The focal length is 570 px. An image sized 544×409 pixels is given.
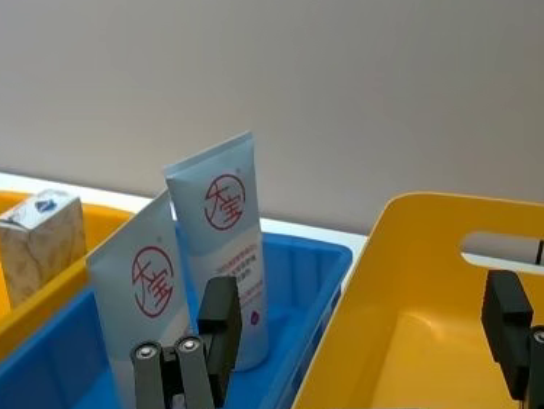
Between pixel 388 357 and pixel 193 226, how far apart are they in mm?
187

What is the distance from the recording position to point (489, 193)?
0.531 metres

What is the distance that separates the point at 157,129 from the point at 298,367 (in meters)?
0.382

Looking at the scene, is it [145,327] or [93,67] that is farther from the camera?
[93,67]

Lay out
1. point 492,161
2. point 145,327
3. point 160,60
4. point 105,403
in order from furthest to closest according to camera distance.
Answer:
point 160,60
point 492,161
point 105,403
point 145,327

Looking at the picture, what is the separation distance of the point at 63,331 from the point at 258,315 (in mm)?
134

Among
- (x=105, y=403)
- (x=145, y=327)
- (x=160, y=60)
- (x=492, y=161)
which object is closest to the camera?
(x=145, y=327)

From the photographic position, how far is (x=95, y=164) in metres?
0.730

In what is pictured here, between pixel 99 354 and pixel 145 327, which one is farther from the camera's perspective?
pixel 99 354

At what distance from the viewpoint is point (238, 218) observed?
38.4 centimetres

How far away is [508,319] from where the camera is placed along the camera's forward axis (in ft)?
0.502

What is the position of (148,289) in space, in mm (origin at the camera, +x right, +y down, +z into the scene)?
(-62, 44, 300)

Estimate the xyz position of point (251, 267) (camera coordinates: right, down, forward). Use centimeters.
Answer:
(-1.4, 4.5, 40.9)

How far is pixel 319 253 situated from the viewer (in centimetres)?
46.6

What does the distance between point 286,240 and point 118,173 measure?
32.1 cm

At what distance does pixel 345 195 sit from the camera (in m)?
0.606

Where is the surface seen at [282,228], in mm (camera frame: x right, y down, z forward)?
(12, 27, 634)

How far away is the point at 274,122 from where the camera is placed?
59.9 centimetres

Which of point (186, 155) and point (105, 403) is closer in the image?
point (105, 403)

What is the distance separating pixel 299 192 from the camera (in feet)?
2.065

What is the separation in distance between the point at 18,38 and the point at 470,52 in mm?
496

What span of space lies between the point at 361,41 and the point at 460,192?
0.566 feet

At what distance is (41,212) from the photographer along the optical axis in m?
0.455
